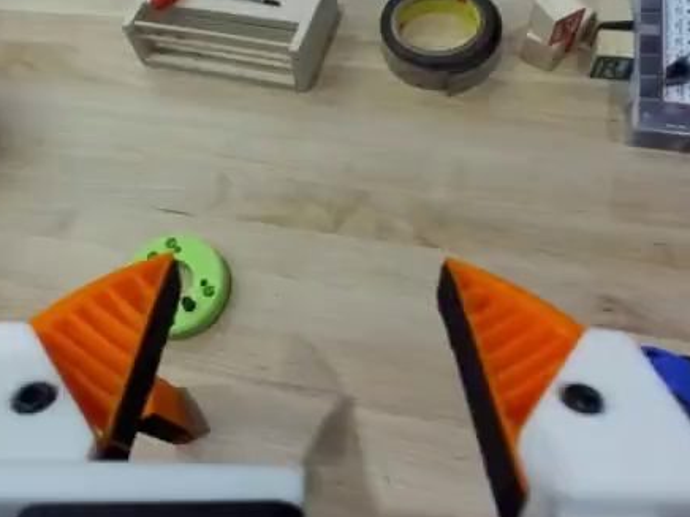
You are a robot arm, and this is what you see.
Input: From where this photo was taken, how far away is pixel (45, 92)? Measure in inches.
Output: 22.8
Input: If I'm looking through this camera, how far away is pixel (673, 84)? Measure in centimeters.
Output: 48.5
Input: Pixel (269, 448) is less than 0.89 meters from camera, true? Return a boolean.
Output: true
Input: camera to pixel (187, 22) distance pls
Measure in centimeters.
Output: 55.3
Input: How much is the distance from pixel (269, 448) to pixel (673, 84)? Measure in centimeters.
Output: 42.6
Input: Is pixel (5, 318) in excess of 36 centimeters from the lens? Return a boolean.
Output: true
